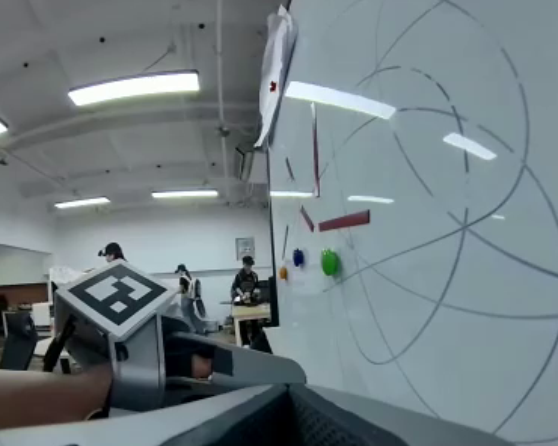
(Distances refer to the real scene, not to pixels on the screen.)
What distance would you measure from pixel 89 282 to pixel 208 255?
15.767 feet

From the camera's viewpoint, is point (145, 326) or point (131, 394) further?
point (145, 326)

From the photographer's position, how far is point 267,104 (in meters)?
0.625

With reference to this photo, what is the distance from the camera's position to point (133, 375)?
0.092 meters

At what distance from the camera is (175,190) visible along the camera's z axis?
4487 millimetres

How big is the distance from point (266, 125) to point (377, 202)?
1.693 ft

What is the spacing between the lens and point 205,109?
9.827 feet

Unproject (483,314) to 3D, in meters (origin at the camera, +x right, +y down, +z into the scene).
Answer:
(0.094, 0.037, 0.077)

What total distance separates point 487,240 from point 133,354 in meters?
0.190

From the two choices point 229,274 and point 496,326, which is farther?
point 229,274

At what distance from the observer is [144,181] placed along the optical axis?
14.124ft

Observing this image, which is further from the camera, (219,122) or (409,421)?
(219,122)

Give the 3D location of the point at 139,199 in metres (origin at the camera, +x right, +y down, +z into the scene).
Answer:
(-3.000, -0.598, 4.611)

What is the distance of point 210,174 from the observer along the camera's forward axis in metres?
4.463

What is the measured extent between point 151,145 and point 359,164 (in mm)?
4148

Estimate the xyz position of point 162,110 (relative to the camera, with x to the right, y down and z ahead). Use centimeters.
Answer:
(-156.1, -156.9, 288.5)

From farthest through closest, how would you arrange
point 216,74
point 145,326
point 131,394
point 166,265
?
point 166,265, point 216,74, point 145,326, point 131,394

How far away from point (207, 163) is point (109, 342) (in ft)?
14.614

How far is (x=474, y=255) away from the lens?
0.087 metres

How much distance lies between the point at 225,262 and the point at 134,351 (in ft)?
15.702

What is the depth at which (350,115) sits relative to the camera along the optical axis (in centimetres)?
20.7

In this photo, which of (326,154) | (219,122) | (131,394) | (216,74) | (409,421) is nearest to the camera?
(409,421)

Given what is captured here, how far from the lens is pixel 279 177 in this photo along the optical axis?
502 mm
